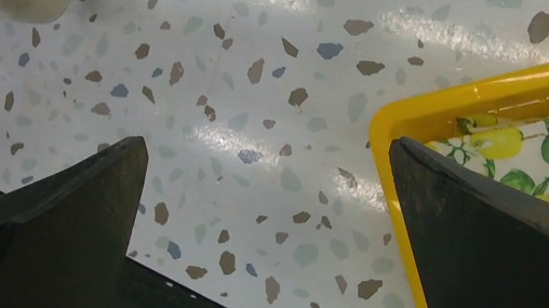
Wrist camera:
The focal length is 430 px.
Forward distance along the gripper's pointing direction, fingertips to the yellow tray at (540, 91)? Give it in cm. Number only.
5.9
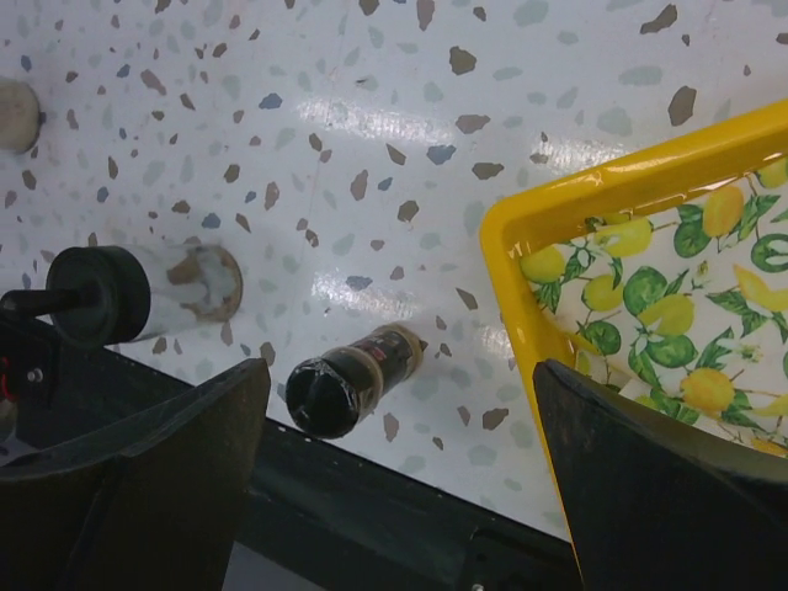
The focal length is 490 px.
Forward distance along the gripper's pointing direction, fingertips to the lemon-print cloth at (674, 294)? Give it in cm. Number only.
6.9
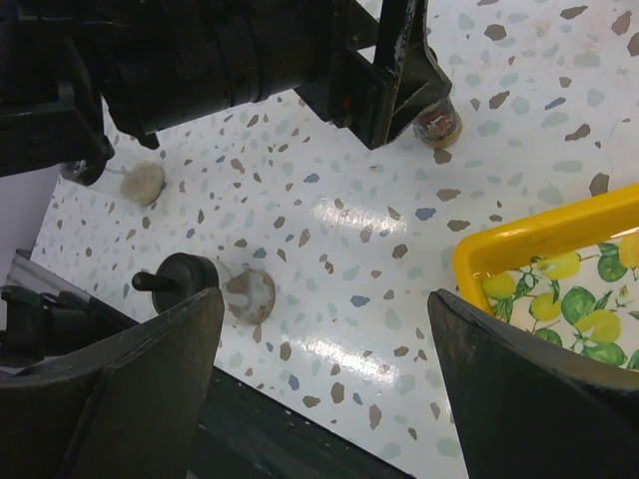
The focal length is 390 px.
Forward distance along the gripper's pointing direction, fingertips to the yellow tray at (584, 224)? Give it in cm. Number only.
9.1
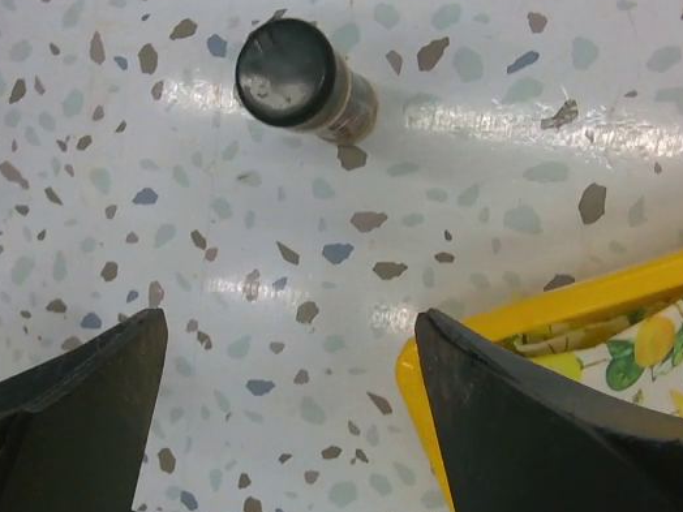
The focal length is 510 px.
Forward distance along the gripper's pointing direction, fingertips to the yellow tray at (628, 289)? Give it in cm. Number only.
3.9
